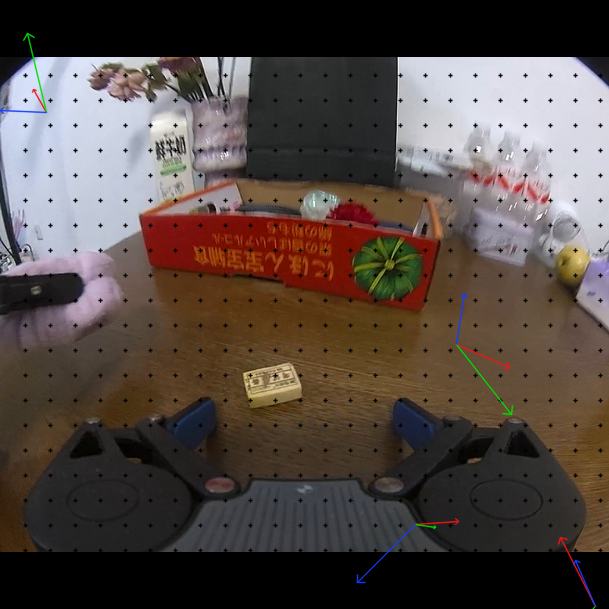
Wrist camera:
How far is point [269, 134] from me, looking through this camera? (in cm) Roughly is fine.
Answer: Around 42 cm
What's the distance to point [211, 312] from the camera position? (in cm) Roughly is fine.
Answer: Around 24 cm
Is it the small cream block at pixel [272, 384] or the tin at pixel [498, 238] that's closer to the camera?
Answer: The small cream block
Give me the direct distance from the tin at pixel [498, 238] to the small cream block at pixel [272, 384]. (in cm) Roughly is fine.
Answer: Around 41 cm
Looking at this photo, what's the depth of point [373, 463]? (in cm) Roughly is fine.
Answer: Around 13 cm
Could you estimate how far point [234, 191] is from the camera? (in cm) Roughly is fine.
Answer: Around 47 cm
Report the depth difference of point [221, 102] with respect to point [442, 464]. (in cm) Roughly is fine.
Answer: Around 34 cm
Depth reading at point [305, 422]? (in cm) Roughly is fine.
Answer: Around 15 cm
